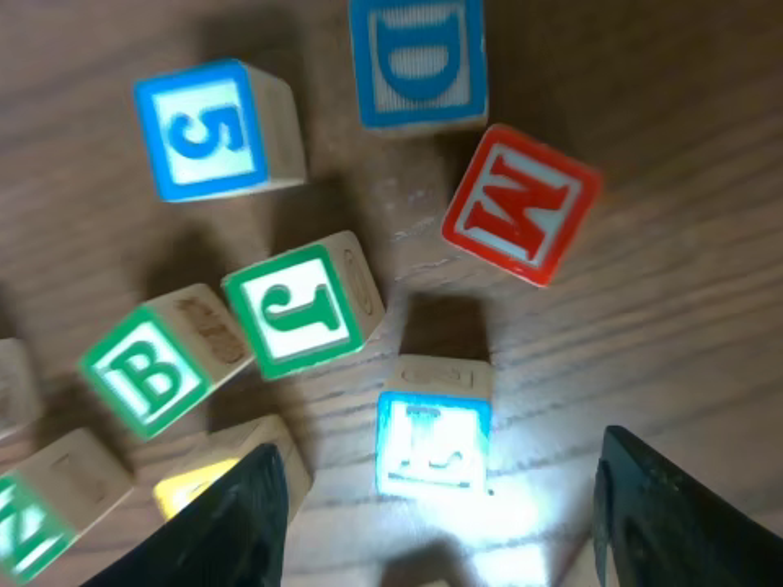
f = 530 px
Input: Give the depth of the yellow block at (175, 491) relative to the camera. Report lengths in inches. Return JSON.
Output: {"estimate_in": 6.0}
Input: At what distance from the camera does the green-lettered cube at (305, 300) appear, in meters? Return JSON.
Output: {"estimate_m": 0.137}
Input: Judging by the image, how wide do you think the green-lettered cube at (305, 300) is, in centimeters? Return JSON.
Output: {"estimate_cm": 3.9}
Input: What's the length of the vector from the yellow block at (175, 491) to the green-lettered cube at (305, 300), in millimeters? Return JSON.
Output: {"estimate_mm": 71}
